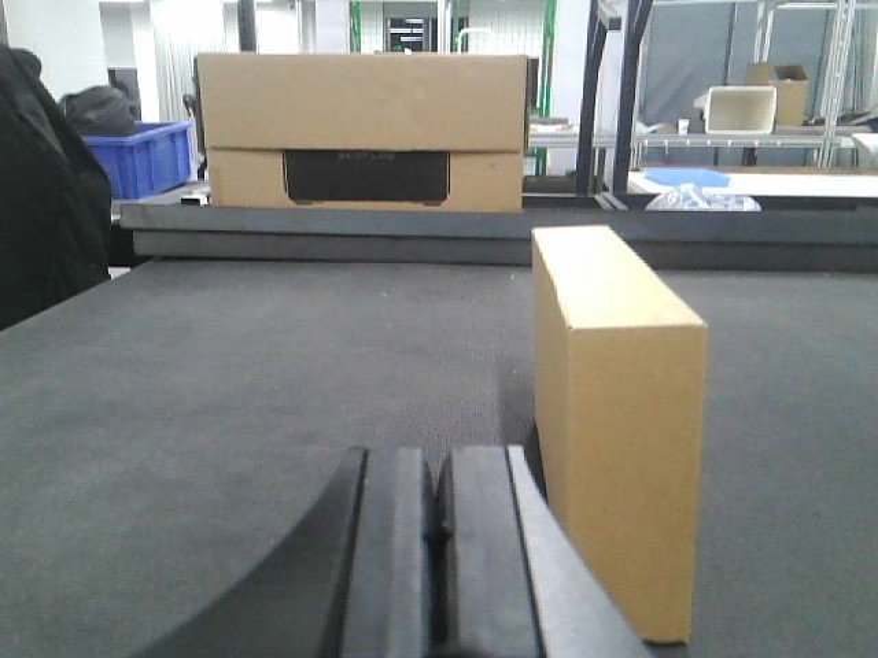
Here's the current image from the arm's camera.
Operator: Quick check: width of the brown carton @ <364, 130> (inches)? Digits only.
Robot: 8
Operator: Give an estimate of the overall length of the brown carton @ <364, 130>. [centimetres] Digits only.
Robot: 46
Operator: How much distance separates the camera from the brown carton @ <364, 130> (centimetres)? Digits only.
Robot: 97
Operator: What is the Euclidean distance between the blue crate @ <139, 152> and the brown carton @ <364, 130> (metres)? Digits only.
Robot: 0.87
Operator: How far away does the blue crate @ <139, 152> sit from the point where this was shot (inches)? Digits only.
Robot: 63
